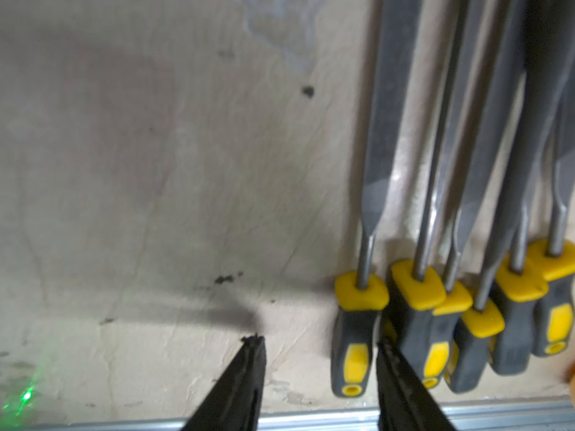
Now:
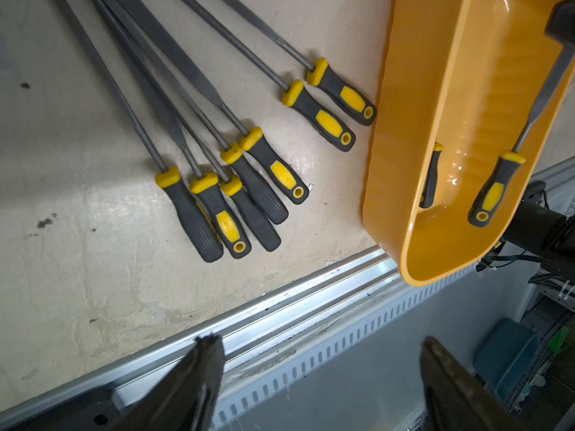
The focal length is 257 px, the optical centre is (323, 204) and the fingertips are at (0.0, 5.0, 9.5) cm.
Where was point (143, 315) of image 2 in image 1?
[267, 389]
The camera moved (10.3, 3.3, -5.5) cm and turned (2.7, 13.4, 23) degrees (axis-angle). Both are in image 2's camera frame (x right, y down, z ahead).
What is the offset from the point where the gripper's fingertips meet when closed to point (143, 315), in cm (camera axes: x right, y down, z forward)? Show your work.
In image 1: (267, 389)
Lens distortion: small
Without the rotation = (267, 389) rotated by (-2.7, -13.4, -23) degrees = (287, 437)
Parallax in x = 287 − 143 = 144 px
Pixels from centre = 287 − 323 = -36 px
Depth = (focal length × move right − pixels from centre × move ahead) ÷ parallax = (257 × 10.3 − (-36) × (-5.5)) ÷ 144 = (2647.1 − 198) ÷ 144 = 2449.1 ÷ 144 = 17.0 cm
Right of the camera ≈ -11.9 cm
Down from the camera ≈ 6.8 cm
Offset = (right, down, depth) − fingertips = (-11.9, 6.8, 17.0) − (0.0, 5.0, 9.5) = (-11.9, 1.8, 7.5) cm
Would the fingertips close on that exact spot? no
